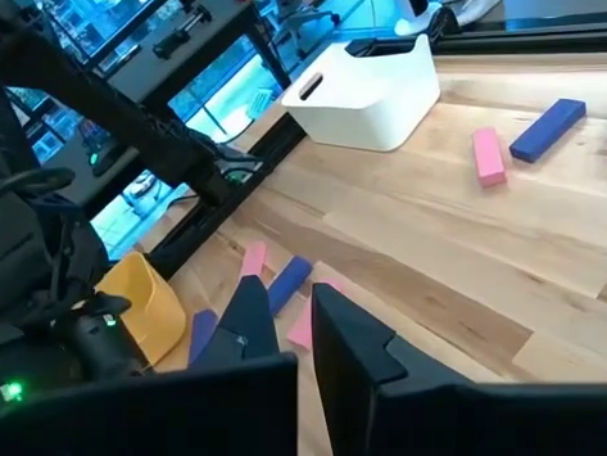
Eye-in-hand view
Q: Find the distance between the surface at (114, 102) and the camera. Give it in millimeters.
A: 483 millimeters.
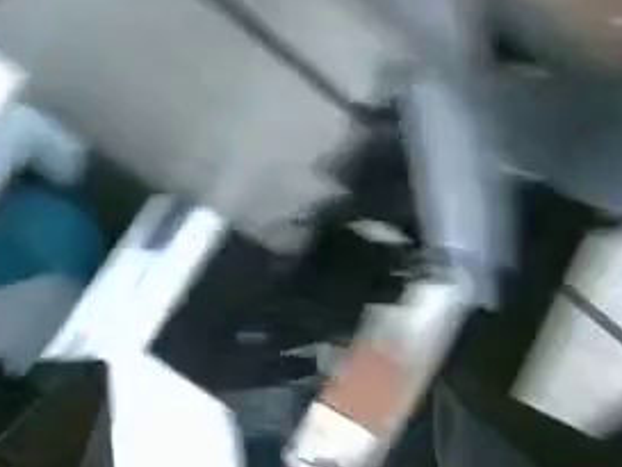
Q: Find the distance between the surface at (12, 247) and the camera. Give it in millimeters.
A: 2931 millimeters.
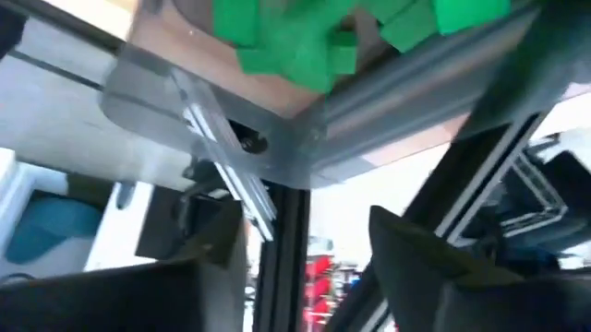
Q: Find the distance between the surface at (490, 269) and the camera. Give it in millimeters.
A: 67 millimeters.
